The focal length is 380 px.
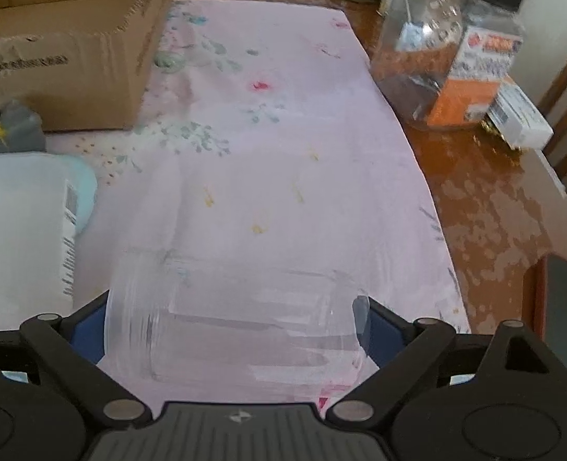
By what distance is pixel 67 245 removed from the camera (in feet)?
0.493

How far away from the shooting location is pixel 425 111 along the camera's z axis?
0.941 ft

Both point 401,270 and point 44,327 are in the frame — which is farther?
point 401,270

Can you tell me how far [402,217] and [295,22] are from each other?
263 mm

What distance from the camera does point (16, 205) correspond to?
138 mm

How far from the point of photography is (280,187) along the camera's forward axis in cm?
23.8

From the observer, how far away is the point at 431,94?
0.277m

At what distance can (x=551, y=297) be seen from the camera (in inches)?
8.37

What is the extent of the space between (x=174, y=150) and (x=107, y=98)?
0.055m

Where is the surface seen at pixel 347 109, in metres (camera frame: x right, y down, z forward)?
(0.053, -0.095, 0.296)

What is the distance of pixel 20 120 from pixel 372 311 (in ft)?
0.694

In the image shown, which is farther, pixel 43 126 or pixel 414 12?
pixel 414 12

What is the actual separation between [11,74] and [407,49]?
0.956 ft

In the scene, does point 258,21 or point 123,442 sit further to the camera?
point 258,21

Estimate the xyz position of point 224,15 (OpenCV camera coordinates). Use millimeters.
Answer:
(-58, -228, 365)

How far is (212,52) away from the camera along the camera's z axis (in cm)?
31.7

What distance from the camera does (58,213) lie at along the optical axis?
14.5 cm

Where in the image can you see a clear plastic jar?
[236,320]
